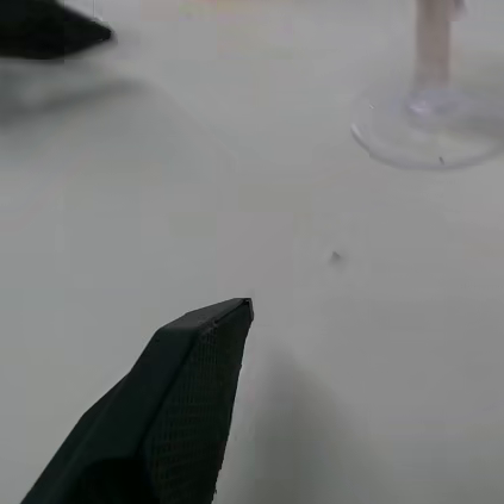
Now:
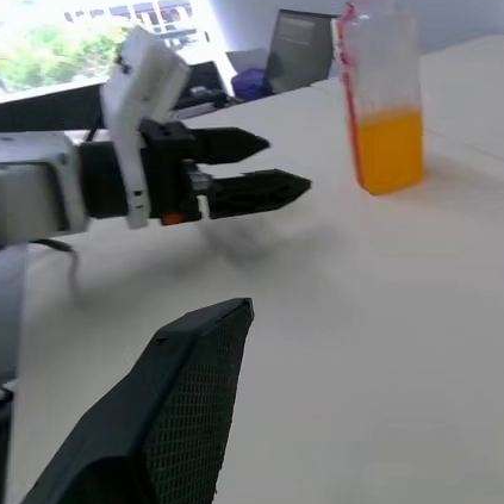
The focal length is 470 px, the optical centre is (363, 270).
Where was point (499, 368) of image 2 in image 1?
[330, 136]
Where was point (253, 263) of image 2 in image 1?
[38, 74]
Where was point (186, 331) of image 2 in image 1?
on the gripper
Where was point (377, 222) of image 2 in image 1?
[199, 24]
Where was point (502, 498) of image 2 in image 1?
[323, 244]
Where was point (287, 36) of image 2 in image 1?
out of view
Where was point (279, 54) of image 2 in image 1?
out of view
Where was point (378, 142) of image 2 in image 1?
out of view
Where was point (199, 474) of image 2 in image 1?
on the gripper
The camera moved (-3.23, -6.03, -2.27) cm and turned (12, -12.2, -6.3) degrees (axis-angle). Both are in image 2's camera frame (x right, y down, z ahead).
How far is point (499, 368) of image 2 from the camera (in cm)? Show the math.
Match in image 1: (330, 136)
Lens distortion: small
Without the rotation = (330, 136) rotated by (-12, 12.2, 6.3) degrees = (439, 240)
Parallax in y = 240 - 368 = -128 px
Pixels from centre = 240 - 270 = -30 px
Depth = (focal length * move down - pixels from centre * move ahead) / parallax = (470 * (-6.03) - (-30) * (-2.27)) / (-128) = (-2834.1 - 68.1) / (-128) = -2902.2 / (-128) = 22.7 cm
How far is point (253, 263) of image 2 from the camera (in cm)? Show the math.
Match in image 1: (38, 74)
Lens distortion: too large to triangulate
Depth ≈ 32.5 cm
